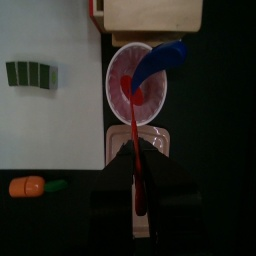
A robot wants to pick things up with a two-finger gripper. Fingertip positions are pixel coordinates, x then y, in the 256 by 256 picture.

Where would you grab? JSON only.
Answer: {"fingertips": [[39, 170], [42, 197]]}

